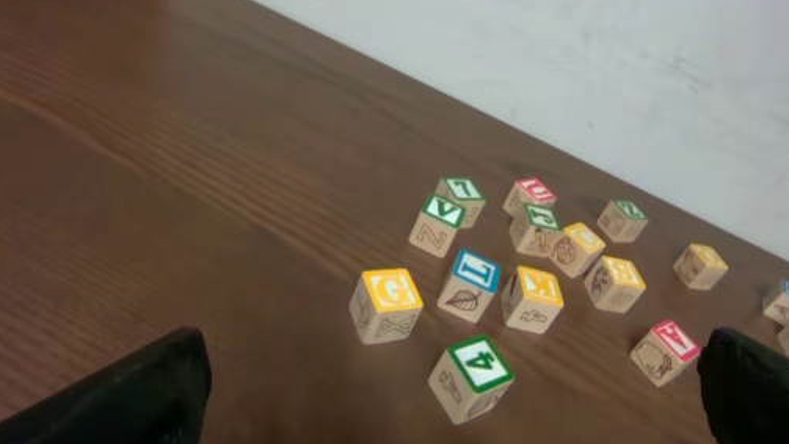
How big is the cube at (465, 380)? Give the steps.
Real span: about 4.1 cm
Edge pixels: (438, 397), (502, 358)
Apparent span = sqrt((502 - 438)^2 + (397 - 358)^2) = 75 px
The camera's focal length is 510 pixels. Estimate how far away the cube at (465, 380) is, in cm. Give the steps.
Depth = focal length * real span / apparent span = 510 * 4.1 / 75 = 27.9 cm
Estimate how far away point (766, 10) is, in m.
0.509
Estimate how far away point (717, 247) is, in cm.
56.5
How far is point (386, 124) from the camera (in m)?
0.513
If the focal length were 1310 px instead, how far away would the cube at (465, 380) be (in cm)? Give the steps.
Depth = focal length * real span / apparent span = 1310 * 4.1 / 75 = 71.6 cm
